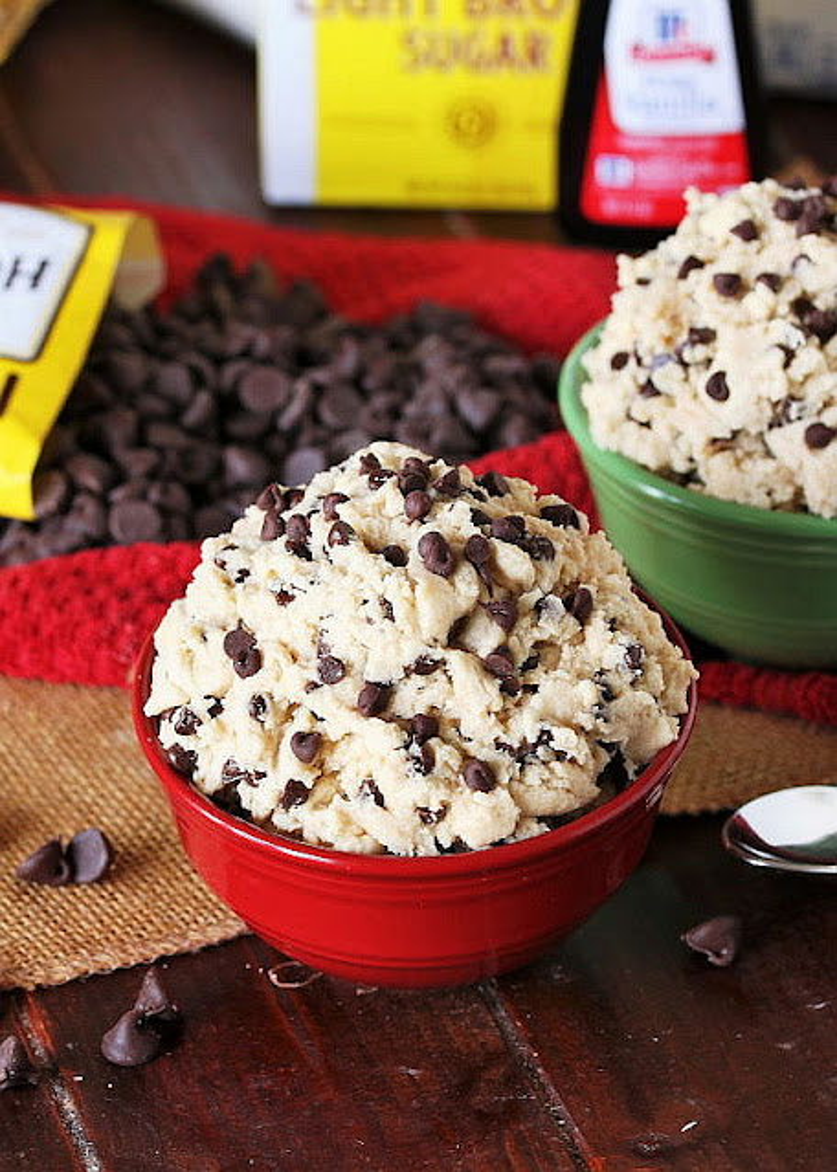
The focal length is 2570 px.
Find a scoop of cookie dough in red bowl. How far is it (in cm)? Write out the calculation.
Position in the image: (413, 719)
Opposite edges: (138, 664), (667, 769)
Span in pixels = √((667 - 138)² + (769 - 664)²) = 539 px
Physical span ≈ 10.3 cm
Distance = focal length × physical span / span in pixels = 2570 × 10.3 / 539 = 49.1 cm
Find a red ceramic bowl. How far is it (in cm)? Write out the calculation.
Position in the image: (413, 894)
Opposite edges: (199, 872), (617, 883)
Span in pixels = √((617 - 199)² + (883 - 872)²) = 418 px
Physical span ≈ 8.0 cm
Distance = focal length × physical span / span in pixels = 2570 × 8.0 / 418 = 49.2 cm
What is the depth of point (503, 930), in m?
0.492
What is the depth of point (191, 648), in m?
0.500
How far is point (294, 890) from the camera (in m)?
0.487
